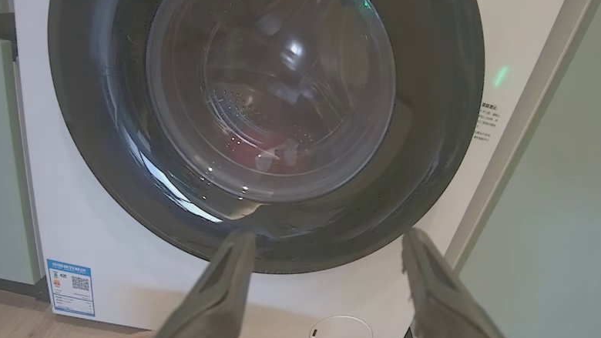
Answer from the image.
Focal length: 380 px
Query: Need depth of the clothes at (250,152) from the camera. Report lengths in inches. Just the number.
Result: 21.0
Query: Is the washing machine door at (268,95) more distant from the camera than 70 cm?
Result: No
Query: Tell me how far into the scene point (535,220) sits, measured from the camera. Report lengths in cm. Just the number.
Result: 52.7
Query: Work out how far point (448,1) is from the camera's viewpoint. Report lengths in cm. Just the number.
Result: 39.6
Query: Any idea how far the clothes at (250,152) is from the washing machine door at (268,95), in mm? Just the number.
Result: 83
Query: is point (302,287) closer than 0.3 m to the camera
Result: No
